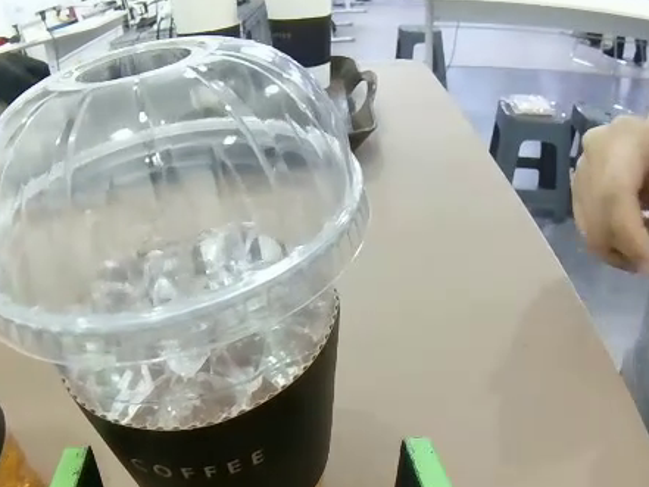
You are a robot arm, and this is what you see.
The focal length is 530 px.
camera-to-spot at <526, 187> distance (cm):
207.5
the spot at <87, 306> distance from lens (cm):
8.4
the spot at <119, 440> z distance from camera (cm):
11.1
